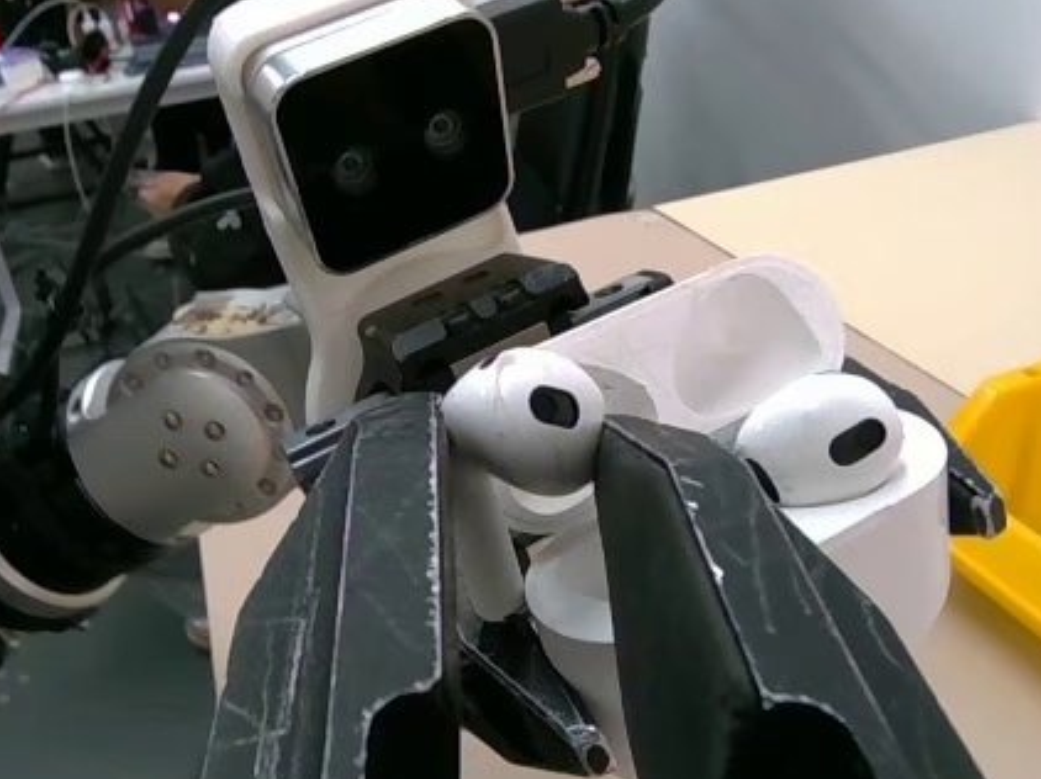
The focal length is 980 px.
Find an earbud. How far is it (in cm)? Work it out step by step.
Pixel: (822, 442)
Endpoints: (786, 387), (862, 494)
Size in pixels = √((862 − 786)² + (494 − 387)²) = 131 px
Physical size ≈ 1.5 cm
Distance = focal length × physical size / size in pixels = 980 × 1.5 / 131 = 11.2 cm
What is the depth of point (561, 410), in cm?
9.7
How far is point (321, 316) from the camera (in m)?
0.185
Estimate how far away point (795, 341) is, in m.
0.120
